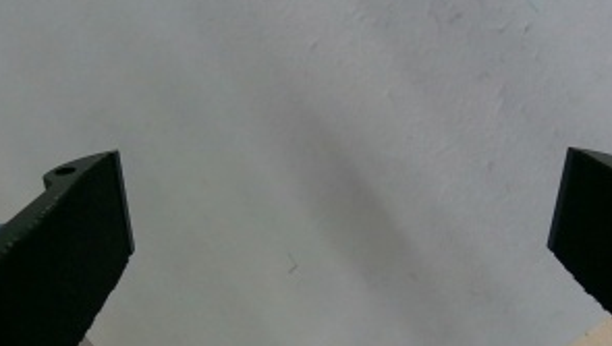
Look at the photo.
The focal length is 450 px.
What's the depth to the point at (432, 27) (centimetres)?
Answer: 19.3 cm
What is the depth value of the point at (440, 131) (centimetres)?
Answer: 19.6 cm
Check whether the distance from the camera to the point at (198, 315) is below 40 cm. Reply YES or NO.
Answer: YES
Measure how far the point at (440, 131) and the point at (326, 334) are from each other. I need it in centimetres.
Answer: 10.4 cm
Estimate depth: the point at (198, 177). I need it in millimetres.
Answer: 202 mm
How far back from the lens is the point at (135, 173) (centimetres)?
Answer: 20.3 cm
